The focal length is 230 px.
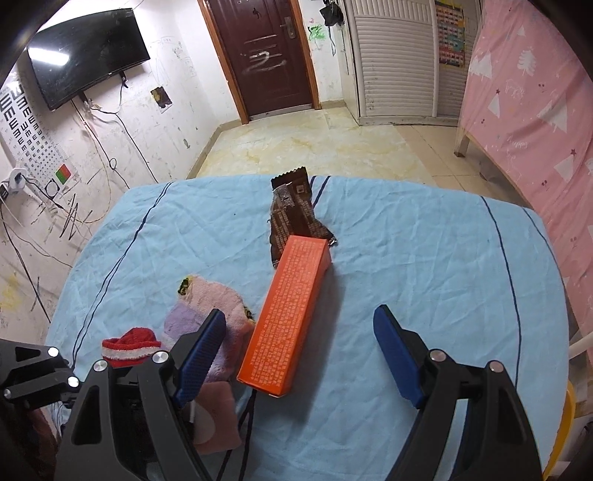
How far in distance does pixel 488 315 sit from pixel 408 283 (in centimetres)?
6.3

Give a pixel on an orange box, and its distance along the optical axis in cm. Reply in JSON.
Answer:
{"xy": [286, 318], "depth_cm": 11.2}

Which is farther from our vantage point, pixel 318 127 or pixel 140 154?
pixel 318 127

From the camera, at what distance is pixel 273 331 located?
10.9 cm

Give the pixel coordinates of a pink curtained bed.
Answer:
(536, 111)

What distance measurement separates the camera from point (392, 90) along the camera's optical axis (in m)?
1.438

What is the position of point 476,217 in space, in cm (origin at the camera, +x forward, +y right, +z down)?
(14.6, 15.0, -2.9)

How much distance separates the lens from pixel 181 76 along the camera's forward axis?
1424 mm

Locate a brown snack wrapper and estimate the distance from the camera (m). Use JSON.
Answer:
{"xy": [293, 210], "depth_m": 0.157}

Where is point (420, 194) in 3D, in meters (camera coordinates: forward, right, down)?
(0.172, 0.106, -0.050)

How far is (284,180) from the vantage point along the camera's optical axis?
16.1cm

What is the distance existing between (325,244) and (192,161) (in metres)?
2.003

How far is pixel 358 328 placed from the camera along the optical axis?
12.4 centimetres

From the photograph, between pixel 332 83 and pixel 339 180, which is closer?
pixel 339 180

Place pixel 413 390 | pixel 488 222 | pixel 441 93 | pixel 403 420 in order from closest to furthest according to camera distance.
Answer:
1. pixel 413 390
2. pixel 403 420
3. pixel 488 222
4. pixel 441 93

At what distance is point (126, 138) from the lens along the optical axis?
0.944 metres

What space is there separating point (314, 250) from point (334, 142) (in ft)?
5.771

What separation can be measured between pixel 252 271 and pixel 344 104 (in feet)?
8.439

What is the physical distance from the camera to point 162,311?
0.505 feet

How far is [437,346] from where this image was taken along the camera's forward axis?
0.347 ft

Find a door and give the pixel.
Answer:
(267,55)
